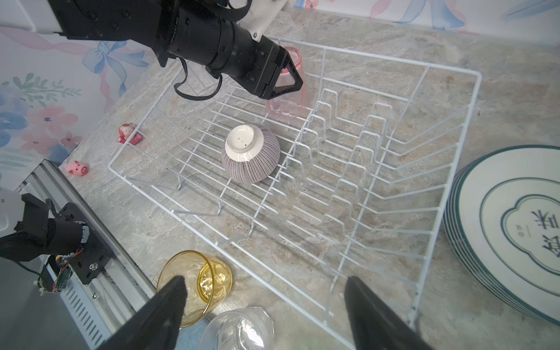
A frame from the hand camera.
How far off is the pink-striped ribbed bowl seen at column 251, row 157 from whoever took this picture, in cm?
32.2 cm

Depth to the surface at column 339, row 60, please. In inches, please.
17.4 in

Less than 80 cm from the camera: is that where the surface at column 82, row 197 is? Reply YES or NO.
YES

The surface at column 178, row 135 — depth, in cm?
47.5 cm

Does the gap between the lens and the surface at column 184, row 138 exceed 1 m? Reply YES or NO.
NO

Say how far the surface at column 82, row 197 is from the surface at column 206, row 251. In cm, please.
36.7 cm

